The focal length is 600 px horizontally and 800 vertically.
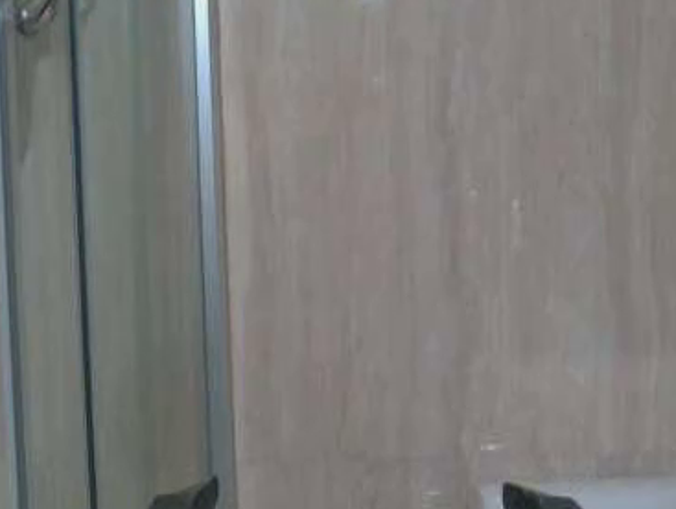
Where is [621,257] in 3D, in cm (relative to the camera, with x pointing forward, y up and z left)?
(91.3, -0.4, -43.3)

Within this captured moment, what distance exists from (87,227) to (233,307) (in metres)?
0.374

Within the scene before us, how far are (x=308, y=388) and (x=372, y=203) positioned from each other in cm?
24.4

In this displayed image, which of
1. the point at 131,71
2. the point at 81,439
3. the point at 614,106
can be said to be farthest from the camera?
the point at 614,106

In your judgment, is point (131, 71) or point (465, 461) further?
point (465, 461)

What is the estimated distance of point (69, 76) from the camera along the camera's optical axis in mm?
616

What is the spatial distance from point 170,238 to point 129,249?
142mm

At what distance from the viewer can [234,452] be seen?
3.183ft

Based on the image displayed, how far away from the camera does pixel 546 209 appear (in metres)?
0.923

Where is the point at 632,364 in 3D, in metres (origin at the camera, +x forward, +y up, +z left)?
(0.912, -0.128, -0.454)

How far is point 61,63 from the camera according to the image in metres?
0.608

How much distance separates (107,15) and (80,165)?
16.8 centimetres

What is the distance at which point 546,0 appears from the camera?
926 millimetres

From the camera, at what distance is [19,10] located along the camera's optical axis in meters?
0.564

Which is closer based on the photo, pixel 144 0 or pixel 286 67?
pixel 144 0

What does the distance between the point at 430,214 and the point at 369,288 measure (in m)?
0.129

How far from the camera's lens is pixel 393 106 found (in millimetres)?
947

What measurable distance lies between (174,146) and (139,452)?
34.2 centimetres

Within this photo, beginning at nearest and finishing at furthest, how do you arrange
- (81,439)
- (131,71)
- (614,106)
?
(81,439), (131,71), (614,106)

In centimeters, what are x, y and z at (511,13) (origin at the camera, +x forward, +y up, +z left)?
(93.1, 27.3, -26.3)

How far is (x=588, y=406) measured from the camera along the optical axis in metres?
0.917

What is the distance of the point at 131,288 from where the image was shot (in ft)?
2.366
